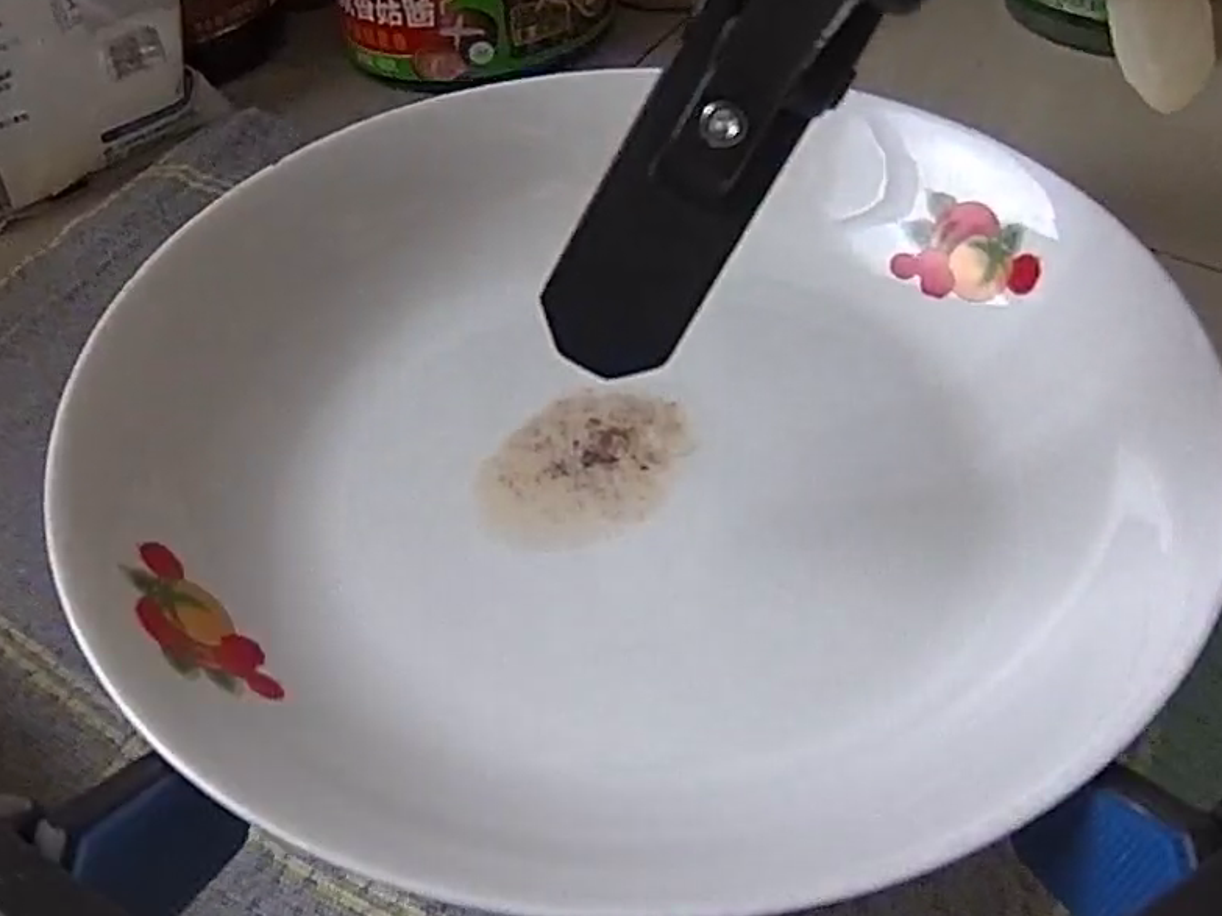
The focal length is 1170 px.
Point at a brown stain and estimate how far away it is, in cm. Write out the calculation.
Location: (589, 468)
Edges: (478, 501), (690, 430)
Span in pixels = √((690 - 478)² + (501 - 430)²) = 224 px
Real span ≈ 3.6 cm
Depth = focal length · real span / span in pixels = 1170 · 3.6 / 224 = 18.8 cm
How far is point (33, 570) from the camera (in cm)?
23.1
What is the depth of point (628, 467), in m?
0.18
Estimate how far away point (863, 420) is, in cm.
18.4
